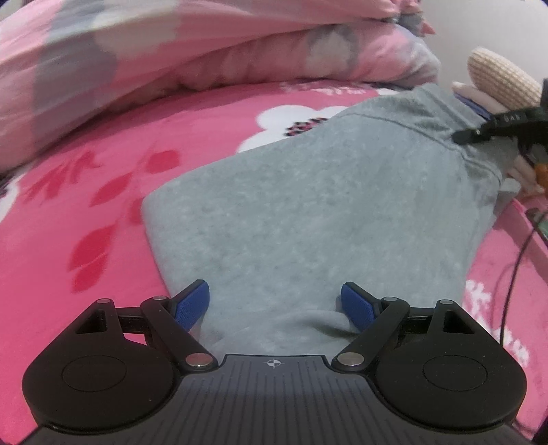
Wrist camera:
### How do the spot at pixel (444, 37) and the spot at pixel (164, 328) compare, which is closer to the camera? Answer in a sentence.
Measured from the camera, the closer of the spot at pixel (444, 37) and the spot at pixel (164, 328) is the spot at pixel (164, 328).

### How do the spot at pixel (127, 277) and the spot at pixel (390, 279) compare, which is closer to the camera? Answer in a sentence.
Measured from the camera, the closer of the spot at pixel (127, 277) and the spot at pixel (390, 279) is the spot at pixel (390, 279).

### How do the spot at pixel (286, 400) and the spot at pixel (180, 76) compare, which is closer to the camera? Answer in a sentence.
Measured from the camera, the closer of the spot at pixel (286, 400) and the spot at pixel (180, 76) is the spot at pixel (286, 400).

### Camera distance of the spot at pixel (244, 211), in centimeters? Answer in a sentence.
The depth at the spot at pixel (244, 211) is 17.9 cm.

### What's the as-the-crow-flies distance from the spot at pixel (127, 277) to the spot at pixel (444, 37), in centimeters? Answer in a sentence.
The direct distance between the spot at pixel (127, 277) and the spot at pixel (444, 37) works out to 198.5 cm.

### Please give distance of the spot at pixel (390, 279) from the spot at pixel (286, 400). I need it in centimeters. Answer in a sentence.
The distance of the spot at pixel (390, 279) from the spot at pixel (286, 400) is about 12.8 cm.

